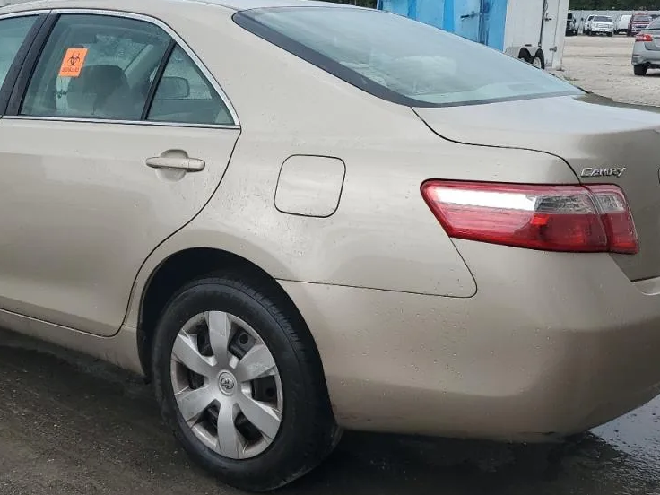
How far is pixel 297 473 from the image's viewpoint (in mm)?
2972

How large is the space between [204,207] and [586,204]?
3.84 ft

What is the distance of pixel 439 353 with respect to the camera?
2619mm

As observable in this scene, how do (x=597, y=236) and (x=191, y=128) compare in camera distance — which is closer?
(x=597, y=236)

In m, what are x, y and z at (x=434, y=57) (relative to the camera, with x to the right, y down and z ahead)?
(0.39, -0.71, 3.49)

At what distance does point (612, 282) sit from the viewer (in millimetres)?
2590

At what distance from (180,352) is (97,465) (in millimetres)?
574

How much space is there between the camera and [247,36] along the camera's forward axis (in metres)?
3.16

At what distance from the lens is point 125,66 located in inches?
135

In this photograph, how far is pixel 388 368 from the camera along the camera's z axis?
2686 mm

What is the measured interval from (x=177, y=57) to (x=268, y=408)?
4.28 feet

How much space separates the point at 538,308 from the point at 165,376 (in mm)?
1352

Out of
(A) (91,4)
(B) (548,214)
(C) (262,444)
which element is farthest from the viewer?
(A) (91,4)

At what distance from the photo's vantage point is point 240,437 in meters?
3.03

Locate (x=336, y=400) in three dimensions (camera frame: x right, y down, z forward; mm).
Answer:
(19, 467, 2798)

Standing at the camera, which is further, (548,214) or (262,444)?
(262,444)

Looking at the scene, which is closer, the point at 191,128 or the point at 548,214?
the point at 548,214

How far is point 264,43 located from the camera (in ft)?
10.2

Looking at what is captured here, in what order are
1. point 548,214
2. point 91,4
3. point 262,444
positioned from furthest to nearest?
1. point 91,4
2. point 262,444
3. point 548,214

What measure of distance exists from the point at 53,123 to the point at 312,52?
1.11 metres

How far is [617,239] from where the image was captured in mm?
2612

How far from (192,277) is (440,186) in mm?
997

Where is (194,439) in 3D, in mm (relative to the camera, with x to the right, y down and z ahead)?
(-476, 675, 3161)
